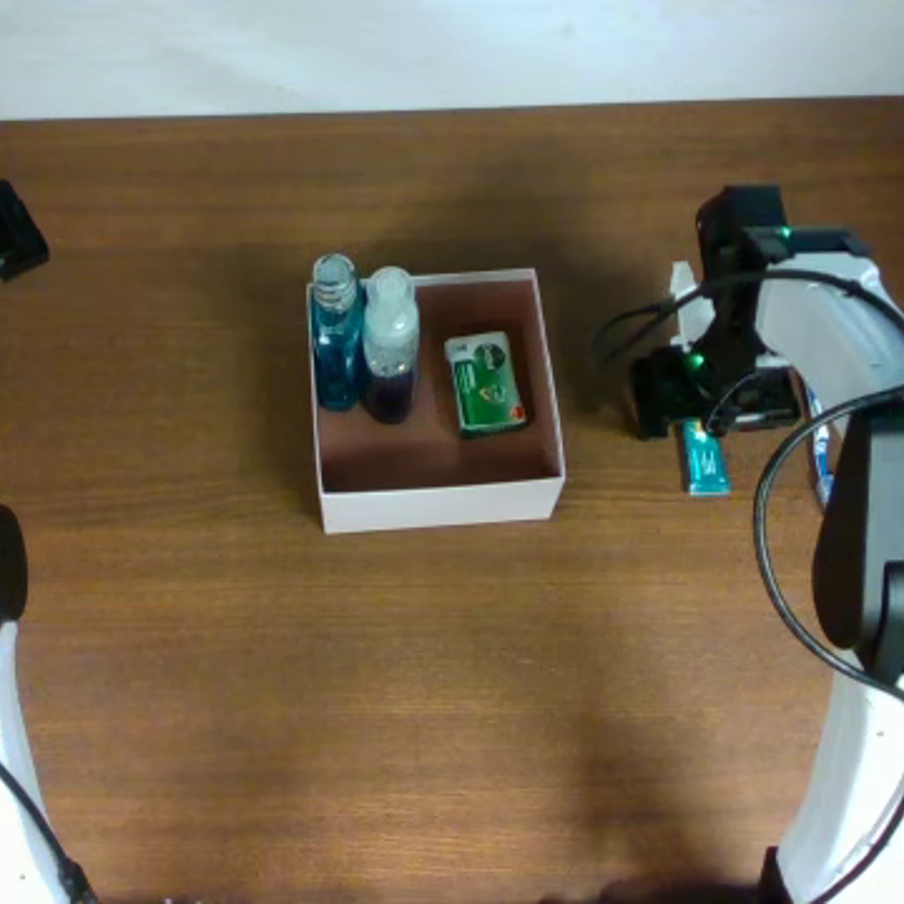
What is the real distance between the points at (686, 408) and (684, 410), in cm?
0.3
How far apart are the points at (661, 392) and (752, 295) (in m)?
0.164
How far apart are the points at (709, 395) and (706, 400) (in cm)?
0.8
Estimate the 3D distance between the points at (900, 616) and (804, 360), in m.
0.184
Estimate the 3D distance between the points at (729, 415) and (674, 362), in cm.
5.9
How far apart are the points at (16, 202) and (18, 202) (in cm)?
0.2
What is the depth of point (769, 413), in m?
0.881
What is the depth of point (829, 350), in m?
0.639
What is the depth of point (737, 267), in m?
0.732
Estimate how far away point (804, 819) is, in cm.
68.0
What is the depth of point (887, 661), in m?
0.562
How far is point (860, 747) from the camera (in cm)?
60.6
